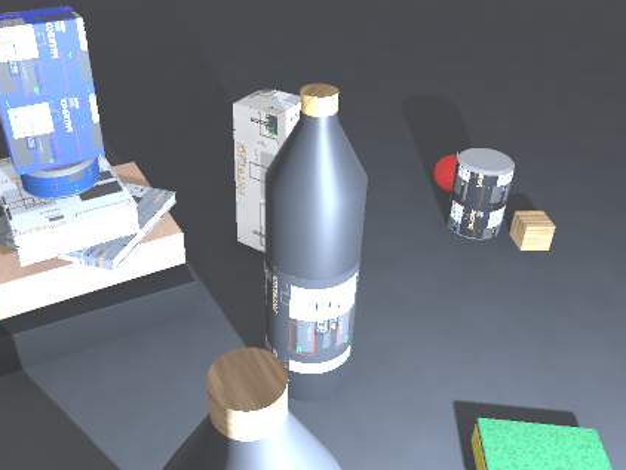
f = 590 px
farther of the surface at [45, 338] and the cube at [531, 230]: the cube at [531, 230]
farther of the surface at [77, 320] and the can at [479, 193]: the can at [479, 193]
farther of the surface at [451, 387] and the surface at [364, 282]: the surface at [364, 282]
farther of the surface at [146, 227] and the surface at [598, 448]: the surface at [146, 227]
